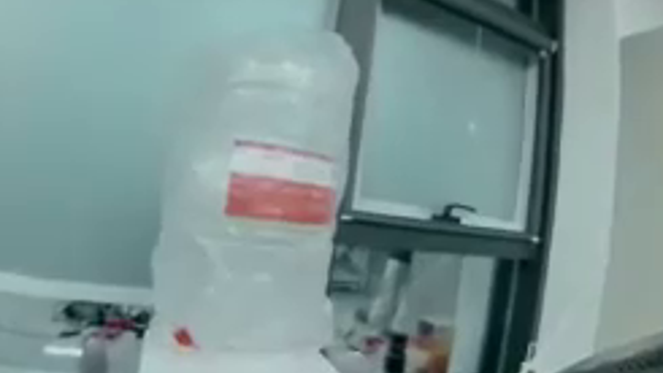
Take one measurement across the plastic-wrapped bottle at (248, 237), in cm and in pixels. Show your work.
Physical size ~ 41.5 cm
Endpoints: (237, 350), (268, 38)
Size in the image = sqrt((268 - 237)**2 + (350 - 38)**2) = 314 px
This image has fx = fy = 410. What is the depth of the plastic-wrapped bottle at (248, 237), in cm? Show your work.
Depth = focal length * physical size / size in the image = 410 * 41.5 / 314 = 54.2 cm
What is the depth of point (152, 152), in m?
0.988
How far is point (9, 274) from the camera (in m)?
0.841
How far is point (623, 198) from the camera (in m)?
1.157
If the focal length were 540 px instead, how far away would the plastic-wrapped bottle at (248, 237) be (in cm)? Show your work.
Depth = focal length * physical size / size in the image = 540 * 41.5 / 314 = 71.4 cm
